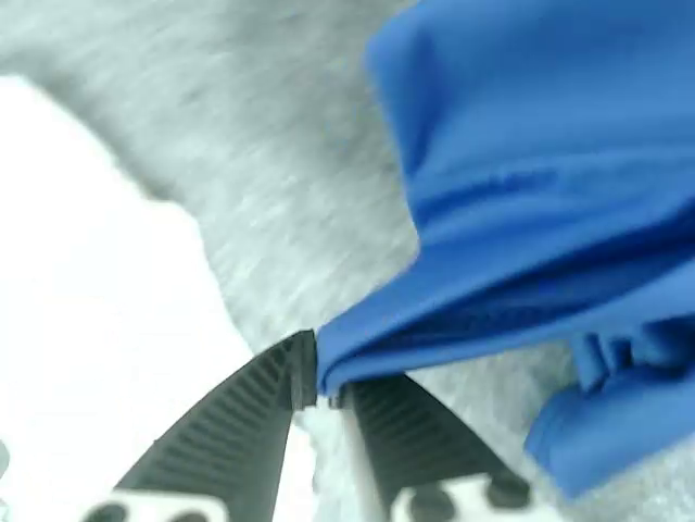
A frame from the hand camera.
From this vantage point, how far off is the point at (207, 257)? I need it in mm. Answer: Roughly 191 mm.
Okay, how far behind the point at (187, 465) does the point at (287, 30) sit? I need it in mm. Answer: Roughly 79 mm.
How far is the point at (21, 198) beyond the point at (137, 491) as seen from the camera? I need it in mm. Answer: Roughly 104 mm.
Can you estimate how far the point at (642, 507) is from the point at (406, 422)? I need it in mm. Answer: Roughly 194 mm.
Say whether the point at (406, 422) is located less than 200 mm from the camera that shot this. Answer: Yes.
how about the point at (642, 507), is it farther than 110 mm from the camera Answer: Yes.
